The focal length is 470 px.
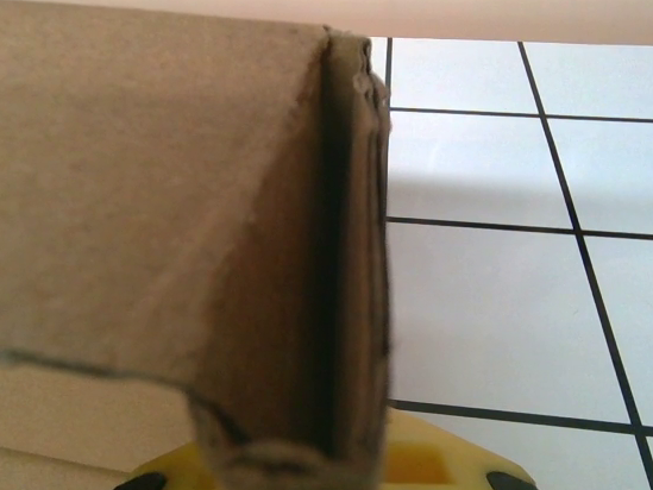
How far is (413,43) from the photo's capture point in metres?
0.37

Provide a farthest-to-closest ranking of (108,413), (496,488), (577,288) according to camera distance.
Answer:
(577,288) → (108,413) → (496,488)

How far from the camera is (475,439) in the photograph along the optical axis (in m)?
0.18

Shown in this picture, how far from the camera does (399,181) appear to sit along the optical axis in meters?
0.27

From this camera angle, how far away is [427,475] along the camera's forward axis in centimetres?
6.9

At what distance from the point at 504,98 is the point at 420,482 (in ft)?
0.99

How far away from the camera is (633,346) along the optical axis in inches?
7.93

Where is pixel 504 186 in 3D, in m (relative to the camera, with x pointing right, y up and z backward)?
(0.100, 0.033, -0.265)

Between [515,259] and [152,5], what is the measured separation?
0.35 metres

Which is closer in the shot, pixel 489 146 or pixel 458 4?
pixel 489 146

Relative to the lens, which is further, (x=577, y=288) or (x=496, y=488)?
(x=577, y=288)

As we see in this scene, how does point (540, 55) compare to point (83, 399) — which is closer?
point (83, 399)

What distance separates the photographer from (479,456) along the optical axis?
67 millimetres

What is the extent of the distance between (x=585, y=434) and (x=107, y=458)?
0.18 metres

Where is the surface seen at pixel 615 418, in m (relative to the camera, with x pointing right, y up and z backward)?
(0.111, -0.067, -0.182)

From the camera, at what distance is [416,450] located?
0.07 m

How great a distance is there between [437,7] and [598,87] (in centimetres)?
13.3

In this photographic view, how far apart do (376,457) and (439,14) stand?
0.38 m

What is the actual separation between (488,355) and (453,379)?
20mm

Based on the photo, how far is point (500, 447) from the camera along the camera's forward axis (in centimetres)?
17.5

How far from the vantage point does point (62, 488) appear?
16.4 cm

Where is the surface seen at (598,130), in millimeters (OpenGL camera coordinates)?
(169, 71, -296)

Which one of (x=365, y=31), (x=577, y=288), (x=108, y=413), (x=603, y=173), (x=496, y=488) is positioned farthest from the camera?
(x=365, y=31)
